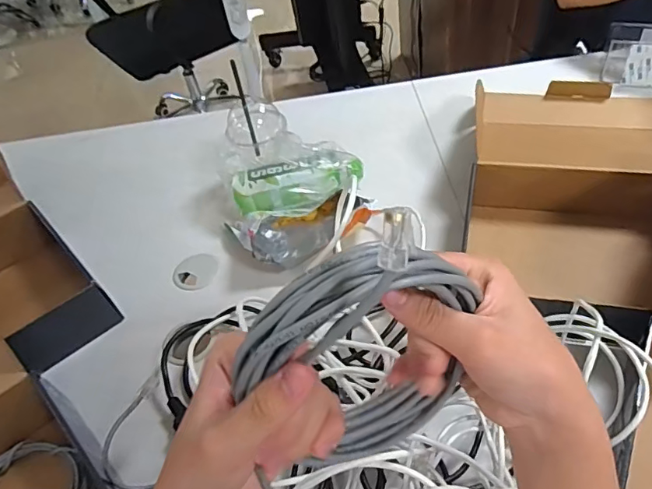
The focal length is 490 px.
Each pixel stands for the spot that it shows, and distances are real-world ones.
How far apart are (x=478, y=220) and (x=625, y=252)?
0.669ft

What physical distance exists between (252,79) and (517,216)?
1.588 metres

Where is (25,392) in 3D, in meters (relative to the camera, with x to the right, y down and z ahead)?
(-0.322, 0.164, 0.563)

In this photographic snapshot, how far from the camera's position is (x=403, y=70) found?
2.574 m

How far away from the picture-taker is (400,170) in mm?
802

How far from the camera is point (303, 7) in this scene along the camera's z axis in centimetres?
239.0

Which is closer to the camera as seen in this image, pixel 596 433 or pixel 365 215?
pixel 596 433

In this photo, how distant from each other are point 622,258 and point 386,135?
1.413 ft

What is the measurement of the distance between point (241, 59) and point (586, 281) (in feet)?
5.778

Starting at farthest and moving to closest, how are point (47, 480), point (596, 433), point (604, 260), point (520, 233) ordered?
point (520, 233) > point (604, 260) > point (47, 480) > point (596, 433)

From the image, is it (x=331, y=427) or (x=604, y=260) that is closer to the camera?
(x=331, y=427)

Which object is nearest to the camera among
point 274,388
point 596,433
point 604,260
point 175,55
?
point 274,388

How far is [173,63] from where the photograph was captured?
2.004 metres

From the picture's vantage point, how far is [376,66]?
2621 mm

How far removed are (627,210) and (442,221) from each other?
0.252 metres

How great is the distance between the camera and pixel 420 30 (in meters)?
2.237

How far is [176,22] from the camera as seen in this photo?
1926 mm

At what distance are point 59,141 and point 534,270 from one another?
2.922 feet

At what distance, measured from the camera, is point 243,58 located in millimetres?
2040

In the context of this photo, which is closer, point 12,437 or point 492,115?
point 12,437

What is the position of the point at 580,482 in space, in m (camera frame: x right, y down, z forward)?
(0.145, 0.135, 0.252)

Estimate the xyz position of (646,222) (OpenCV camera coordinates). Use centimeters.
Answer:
(43.2, -3.0, 62.2)

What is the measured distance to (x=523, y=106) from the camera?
0.887m
